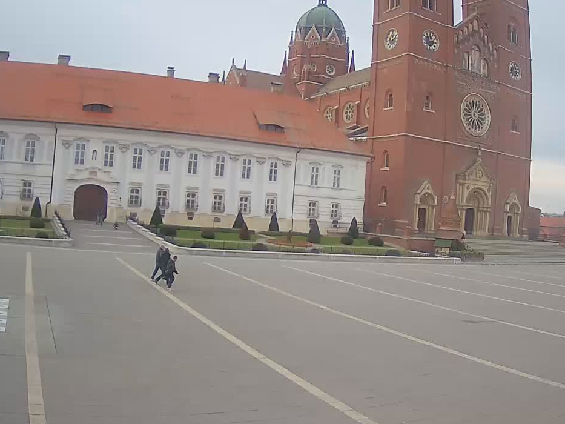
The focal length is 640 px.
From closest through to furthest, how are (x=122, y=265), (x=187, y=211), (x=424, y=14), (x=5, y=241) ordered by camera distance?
(x=122, y=265) < (x=5, y=241) < (x=187, y=211) < (x=424, y=14)

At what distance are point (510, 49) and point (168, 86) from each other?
34.2 metres

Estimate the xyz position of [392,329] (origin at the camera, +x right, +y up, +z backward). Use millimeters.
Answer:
(2445, -2599, -14069)

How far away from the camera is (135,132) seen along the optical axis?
1797 inches

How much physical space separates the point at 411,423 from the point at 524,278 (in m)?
25.4

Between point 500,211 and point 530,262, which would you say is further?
point 500,211

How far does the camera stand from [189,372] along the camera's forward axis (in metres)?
9.22

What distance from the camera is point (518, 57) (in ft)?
206

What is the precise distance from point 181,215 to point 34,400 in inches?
1556

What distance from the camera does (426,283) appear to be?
24781mm

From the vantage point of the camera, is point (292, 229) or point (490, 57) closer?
point (292, 229)

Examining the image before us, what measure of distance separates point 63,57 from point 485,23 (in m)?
38.6

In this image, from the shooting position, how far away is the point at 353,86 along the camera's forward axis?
2569 inches

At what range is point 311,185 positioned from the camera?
5022cm

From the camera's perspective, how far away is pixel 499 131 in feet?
200

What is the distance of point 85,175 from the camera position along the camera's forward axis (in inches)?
1757

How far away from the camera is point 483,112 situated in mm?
59794

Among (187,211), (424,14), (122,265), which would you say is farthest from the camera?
(424,14)

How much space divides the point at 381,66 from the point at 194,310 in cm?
4565

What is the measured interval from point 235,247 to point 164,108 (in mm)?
19149

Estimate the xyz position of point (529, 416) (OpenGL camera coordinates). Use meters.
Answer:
(3.16, -2.62, -8.08)

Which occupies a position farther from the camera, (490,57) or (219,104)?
(490,57)

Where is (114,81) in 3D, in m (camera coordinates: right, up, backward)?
(-12.82, 9.94, -48.85)
